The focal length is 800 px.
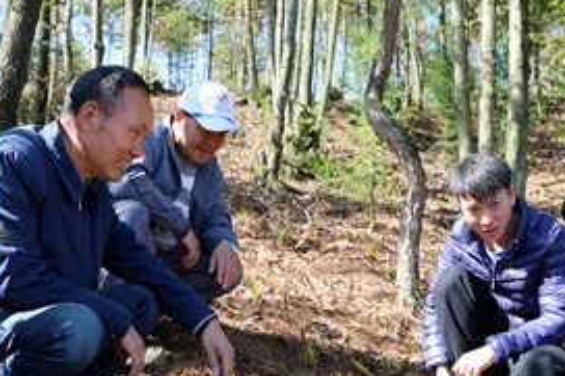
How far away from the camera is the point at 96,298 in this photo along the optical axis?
2.67 metres

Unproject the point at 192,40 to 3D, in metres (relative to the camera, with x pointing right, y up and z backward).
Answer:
(-3.40, 5.50, -30.22)

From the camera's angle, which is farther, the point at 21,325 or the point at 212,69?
the point at 212,69

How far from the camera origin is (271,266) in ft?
19.4

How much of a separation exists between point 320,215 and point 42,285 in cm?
563

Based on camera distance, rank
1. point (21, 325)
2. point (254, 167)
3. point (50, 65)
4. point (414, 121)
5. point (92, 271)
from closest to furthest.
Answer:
point (21, 325), point (92, 271), point (254, 167), point (50, 65), point (414, 121)

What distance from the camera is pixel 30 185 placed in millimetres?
2716

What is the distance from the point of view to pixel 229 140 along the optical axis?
1339 cm

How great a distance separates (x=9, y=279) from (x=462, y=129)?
15.1 feet

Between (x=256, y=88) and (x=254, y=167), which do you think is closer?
(x=254, y=167)

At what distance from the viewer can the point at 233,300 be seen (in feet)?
16.1

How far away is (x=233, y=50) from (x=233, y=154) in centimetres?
1809

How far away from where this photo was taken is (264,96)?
1705 centimetres

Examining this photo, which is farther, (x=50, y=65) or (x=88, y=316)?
(x=50, y=65)

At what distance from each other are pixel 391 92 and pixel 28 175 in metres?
11.8

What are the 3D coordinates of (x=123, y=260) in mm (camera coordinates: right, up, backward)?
(-651, -299, -3240)

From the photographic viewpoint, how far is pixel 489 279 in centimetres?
366

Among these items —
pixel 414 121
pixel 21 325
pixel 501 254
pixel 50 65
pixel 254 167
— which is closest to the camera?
pixel 21 325

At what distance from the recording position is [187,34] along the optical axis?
28239 millimetres

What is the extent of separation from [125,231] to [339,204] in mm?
5597

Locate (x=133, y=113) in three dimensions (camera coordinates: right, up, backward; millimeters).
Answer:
(-523, 261, -2815)

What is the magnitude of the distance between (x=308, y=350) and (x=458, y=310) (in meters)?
0.94

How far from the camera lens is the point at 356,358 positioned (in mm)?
4299
